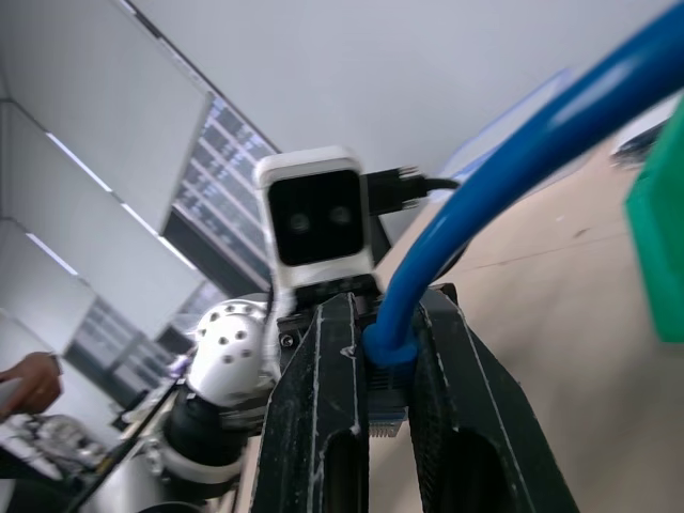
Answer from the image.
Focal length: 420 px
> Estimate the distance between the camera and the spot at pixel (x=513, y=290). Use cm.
34.2cm, roughly.
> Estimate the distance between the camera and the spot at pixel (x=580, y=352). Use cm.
23.3cm, roughly.
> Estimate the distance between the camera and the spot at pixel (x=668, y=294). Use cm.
16.7cm, roughly.
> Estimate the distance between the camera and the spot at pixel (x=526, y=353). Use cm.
27.1cm, roughly.
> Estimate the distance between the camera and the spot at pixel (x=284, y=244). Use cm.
18.0cm, roughly.
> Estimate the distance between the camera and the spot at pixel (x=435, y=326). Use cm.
7.4cm, roughly.
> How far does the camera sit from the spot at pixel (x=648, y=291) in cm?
17.4cm.
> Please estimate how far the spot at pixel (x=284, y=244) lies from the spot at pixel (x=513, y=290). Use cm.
They're about 23.5cm apart.
